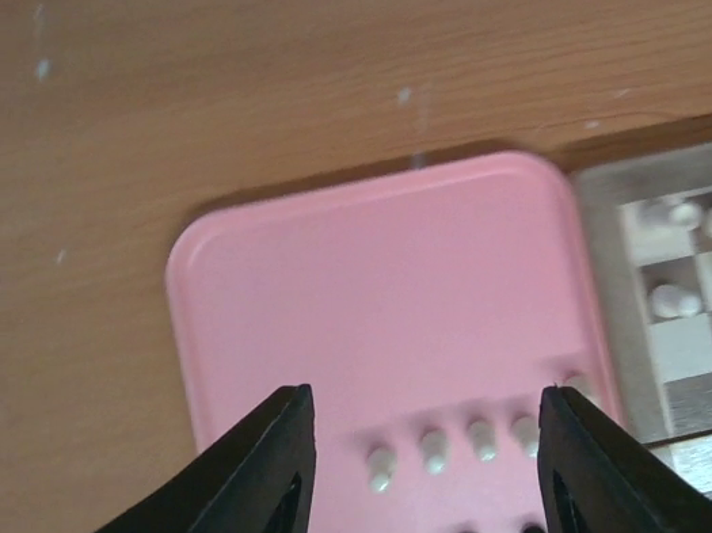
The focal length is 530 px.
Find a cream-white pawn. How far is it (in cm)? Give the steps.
Position in the image: (525, 429)
Edges: (525, 415), (525, 453)
Size in the image = 453 - 415 = 38 px
Physical size ≈ 1.9 cm
Distance from the camera = focal length × physical size / size in the image = 530 × 1.9 / 38 = 26.5 cm
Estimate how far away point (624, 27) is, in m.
0.299
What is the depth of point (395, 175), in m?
0.283
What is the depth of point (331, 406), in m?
0.287
